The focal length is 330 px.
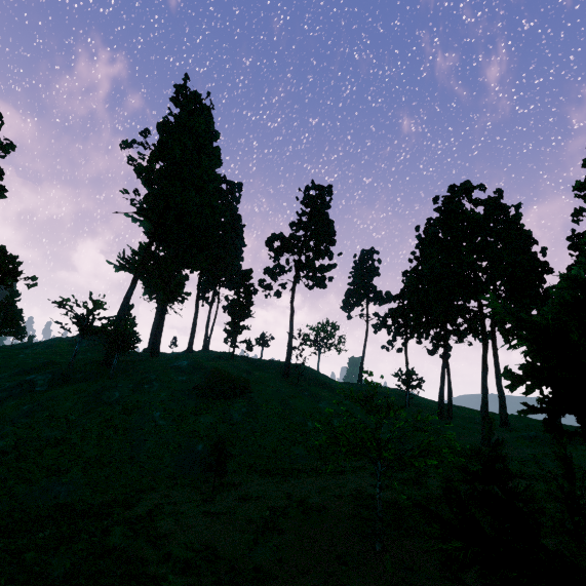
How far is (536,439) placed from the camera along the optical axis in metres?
36.5

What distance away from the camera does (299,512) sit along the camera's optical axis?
17.7 meters

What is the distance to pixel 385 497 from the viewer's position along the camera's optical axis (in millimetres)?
20472

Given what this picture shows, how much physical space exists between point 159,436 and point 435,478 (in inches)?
902

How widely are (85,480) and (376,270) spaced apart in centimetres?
6514

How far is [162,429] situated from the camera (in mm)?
29963

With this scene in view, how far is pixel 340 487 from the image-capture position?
22792 mm

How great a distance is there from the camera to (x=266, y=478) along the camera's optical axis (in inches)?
975

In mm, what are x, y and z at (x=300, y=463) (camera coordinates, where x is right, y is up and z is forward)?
(614, -14763, 28294)

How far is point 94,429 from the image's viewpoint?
28812mm

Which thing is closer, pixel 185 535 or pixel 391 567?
pixel 391 567

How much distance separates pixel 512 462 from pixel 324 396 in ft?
68.7

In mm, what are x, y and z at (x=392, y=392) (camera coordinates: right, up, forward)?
(18517, -18513, 61122)

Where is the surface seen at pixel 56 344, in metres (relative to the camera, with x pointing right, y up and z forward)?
(-42.67, -9.24, 58.75)

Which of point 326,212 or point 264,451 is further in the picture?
point 326,212

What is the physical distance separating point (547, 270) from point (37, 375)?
62.6 meters

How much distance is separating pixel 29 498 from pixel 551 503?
31059mm

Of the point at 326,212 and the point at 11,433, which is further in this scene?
the point at 326,212

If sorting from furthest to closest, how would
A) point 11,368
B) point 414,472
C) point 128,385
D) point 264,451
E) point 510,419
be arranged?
point 510,419 > point 11,368 > point 128,385 > point 264,451 > point 414,472

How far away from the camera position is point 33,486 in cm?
2102

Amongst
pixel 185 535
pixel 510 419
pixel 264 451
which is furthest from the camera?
pixel 510 419

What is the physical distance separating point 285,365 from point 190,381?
15752mm

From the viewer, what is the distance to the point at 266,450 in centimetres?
2991
